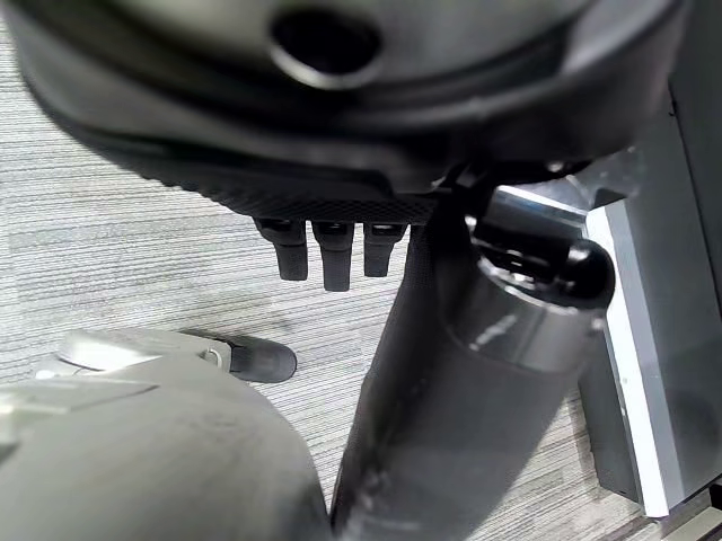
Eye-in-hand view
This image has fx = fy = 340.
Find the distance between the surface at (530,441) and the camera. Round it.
8 cm
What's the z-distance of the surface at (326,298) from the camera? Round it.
63 cm
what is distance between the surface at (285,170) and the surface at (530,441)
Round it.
8 cm
